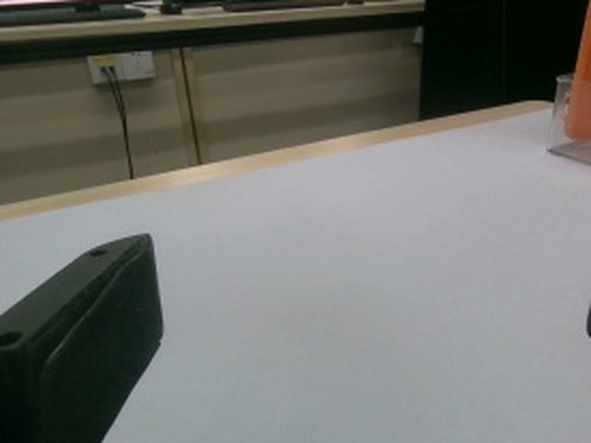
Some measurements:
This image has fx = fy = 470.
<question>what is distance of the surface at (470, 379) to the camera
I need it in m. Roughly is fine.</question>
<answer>0.20 metres</answer>
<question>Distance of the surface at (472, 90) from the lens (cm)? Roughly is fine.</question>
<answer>149 centimetres</answer>
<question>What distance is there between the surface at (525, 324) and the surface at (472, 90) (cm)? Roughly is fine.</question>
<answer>142 centimetres</answer>
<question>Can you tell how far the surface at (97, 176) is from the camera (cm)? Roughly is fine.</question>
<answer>141 centimetres</answer>
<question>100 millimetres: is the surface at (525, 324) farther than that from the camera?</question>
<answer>Yes</answer>
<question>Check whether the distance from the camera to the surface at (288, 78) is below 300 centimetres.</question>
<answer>Yes</answer>
